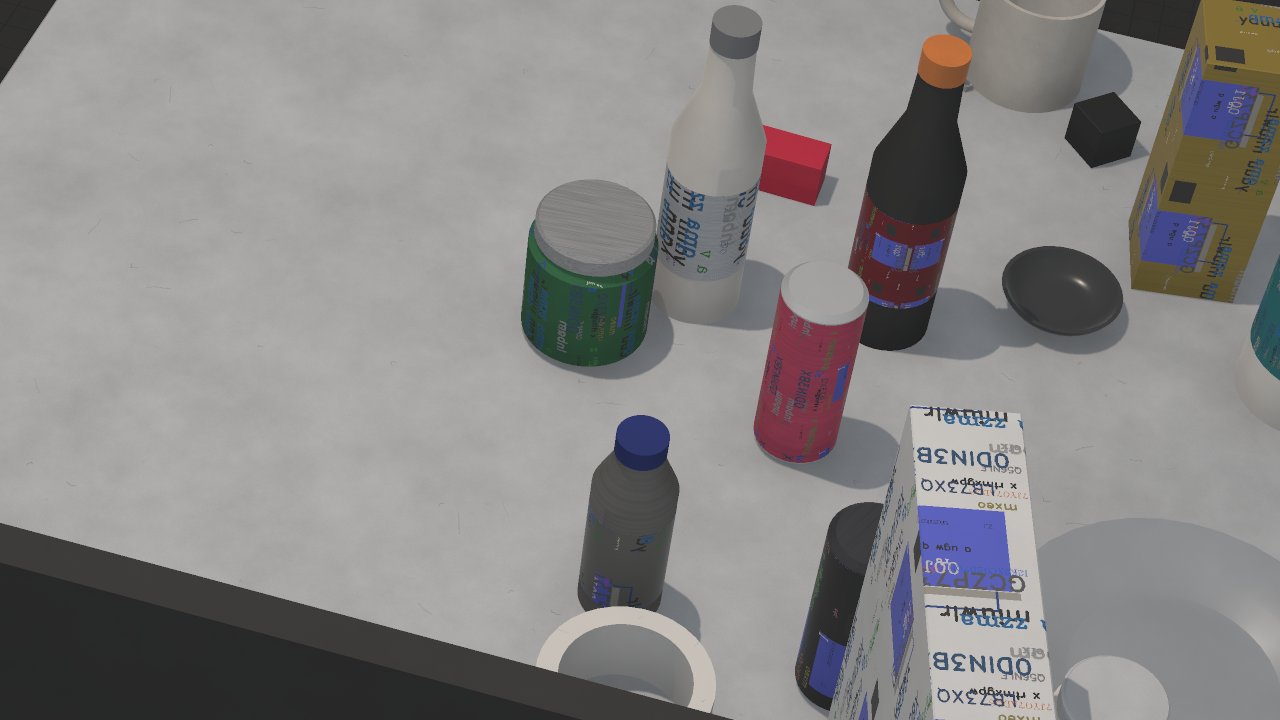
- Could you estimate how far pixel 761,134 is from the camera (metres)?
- About 1.60 m from the camera.
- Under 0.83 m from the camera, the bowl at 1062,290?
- nope
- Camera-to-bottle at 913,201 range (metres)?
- 1.59 m from the camera.
